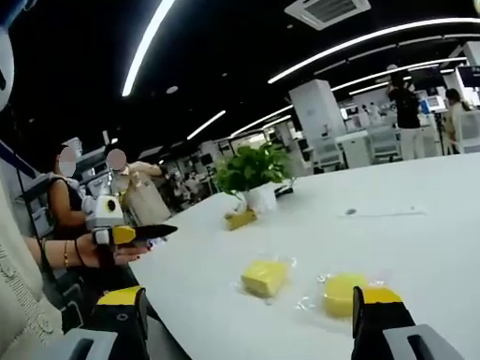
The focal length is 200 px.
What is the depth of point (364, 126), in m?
4.499
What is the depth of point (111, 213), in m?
0.319
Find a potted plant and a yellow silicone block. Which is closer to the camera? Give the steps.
Potted plant: at (249, 173), depth ≈ 81.0 cm
Yellow silicone block: at (263, 279), depth ≈ 39.2 cm
Compare the depths: 39.2 < 81.0
Answer: yellow silicone block
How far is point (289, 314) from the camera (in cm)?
31.8
